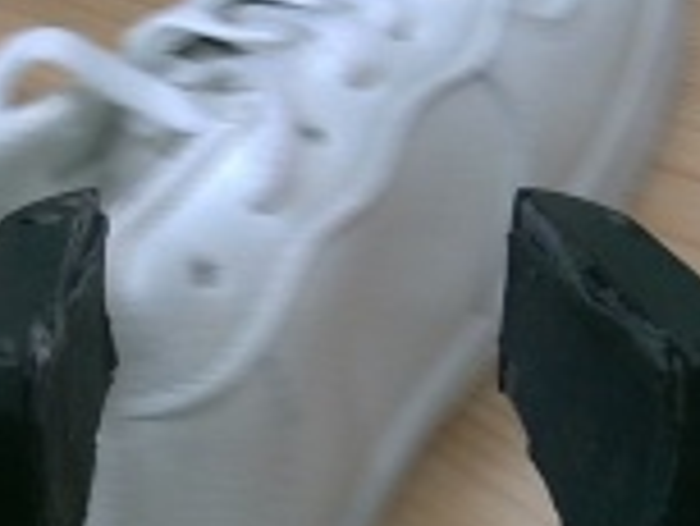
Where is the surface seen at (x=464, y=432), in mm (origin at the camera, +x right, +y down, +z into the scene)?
(22, 33, 204)

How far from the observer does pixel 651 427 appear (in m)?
0.076

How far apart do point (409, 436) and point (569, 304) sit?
10.9 cm

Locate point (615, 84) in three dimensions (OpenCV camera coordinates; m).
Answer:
(0.051, -0.035, 0.199)

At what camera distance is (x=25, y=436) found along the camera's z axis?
0.227 feet

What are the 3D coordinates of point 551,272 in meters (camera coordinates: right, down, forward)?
(0.017, 0.001, 0.090)

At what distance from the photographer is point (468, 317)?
0.188m

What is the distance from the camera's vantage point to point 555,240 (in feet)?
0.300

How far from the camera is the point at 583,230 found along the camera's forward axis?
3.67 inches

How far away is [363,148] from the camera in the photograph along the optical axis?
6.25 inches

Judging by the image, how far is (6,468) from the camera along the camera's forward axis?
0.229 ft

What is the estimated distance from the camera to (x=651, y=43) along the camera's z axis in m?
0.205

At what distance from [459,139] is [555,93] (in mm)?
25

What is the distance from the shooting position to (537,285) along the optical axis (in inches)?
3.65
